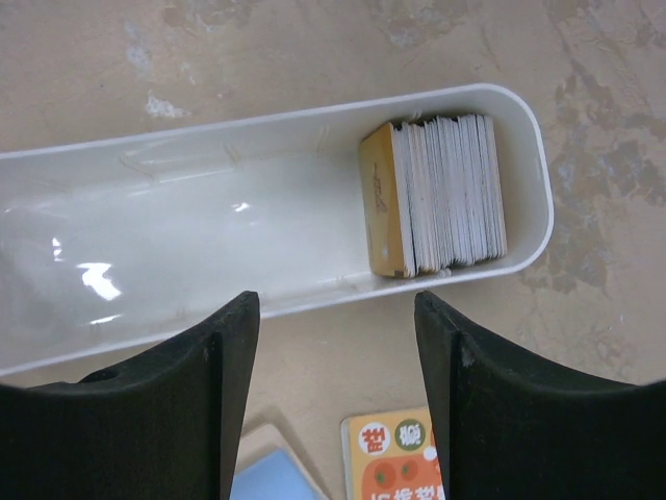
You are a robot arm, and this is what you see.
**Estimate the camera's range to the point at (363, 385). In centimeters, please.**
29.0

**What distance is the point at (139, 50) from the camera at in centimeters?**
27.0

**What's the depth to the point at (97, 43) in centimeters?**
26.7

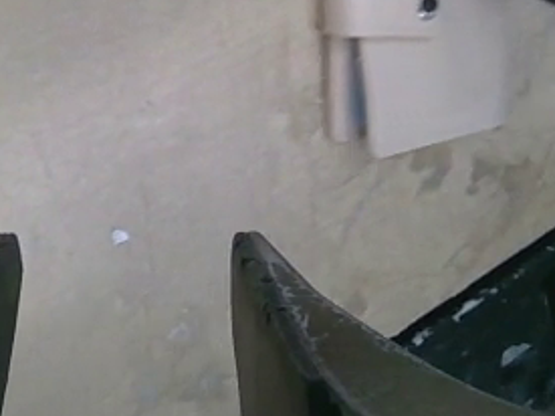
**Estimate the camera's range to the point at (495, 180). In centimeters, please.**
35.3

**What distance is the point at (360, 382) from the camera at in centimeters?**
8.6

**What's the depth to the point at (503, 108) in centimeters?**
33.6

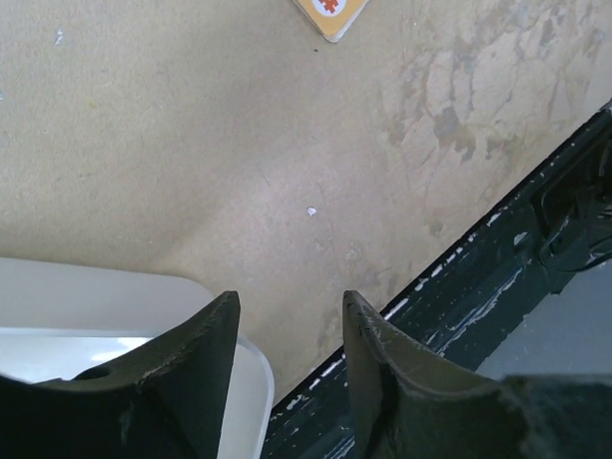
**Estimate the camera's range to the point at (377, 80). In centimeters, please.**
24.8

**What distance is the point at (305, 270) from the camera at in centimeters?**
25.1

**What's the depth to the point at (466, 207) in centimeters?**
30.6

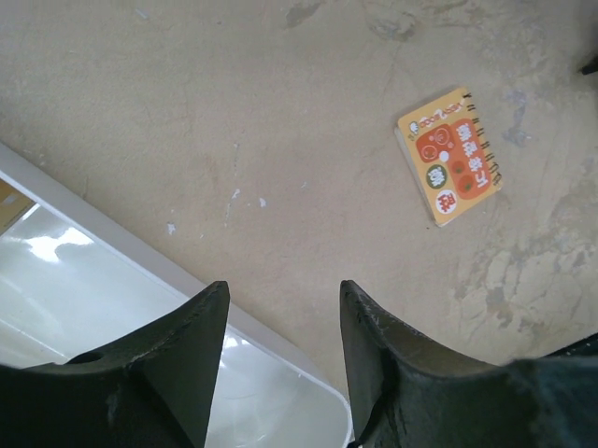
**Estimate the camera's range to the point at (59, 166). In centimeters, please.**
24.1

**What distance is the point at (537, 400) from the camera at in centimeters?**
3.4

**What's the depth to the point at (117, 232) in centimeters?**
22.1

